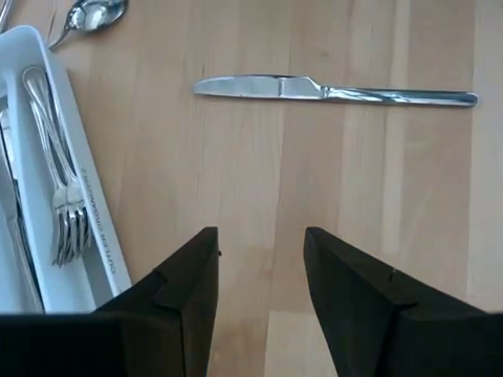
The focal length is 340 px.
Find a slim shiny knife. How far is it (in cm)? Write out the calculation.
Location: (267, 87)
Endpoints: (196, 83), (477, 96)
Size in pixels = sqrt((477 - 196)**2 + (96 - 83)**2) = 281 px
Actual size ~ 22.7 cm
Distance = focal length * actual size / size in pixels = 340 * 22.7 / 281 = 27.5 cm
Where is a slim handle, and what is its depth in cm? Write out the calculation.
Location: (353, 94)
Endpoints: (324, 94), (476, 100)
Size in pixels = sqrt((476 - 324)**2 + (100 - 94)**2) = 152 px
Actual size ~ 11.5 cm
Distance = focal length * actual size / size in pixels = 340 * 11.5 / 152 = 25.7 cm
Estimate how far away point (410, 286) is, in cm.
6.5
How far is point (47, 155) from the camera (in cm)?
31.1
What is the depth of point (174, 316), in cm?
5.7
